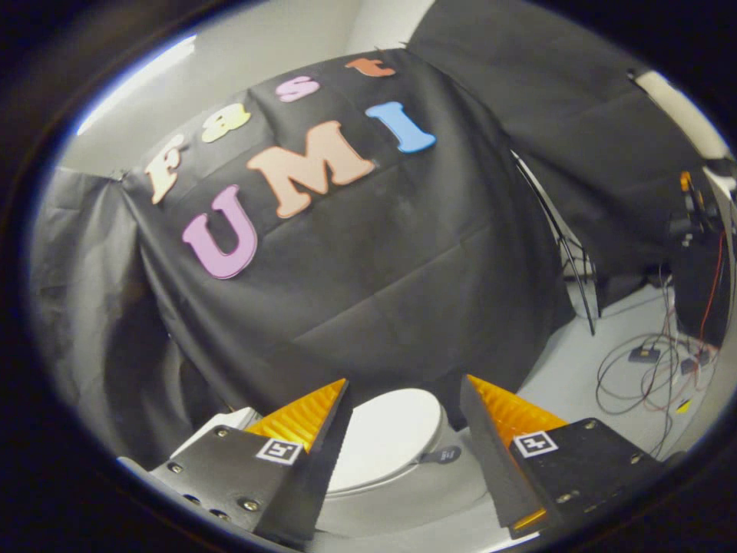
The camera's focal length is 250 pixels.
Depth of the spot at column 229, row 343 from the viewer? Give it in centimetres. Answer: 81.2 cm
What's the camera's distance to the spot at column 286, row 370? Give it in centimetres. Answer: 78.7 cm
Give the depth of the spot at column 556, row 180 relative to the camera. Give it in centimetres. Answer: 65.2 cm
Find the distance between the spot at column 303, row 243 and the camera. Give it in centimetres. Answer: 77.5 cm
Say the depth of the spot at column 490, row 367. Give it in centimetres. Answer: 73.7 cm
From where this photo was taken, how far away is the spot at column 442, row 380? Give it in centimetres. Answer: 75.0 cm
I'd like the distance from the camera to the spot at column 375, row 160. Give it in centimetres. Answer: 77.0 cm
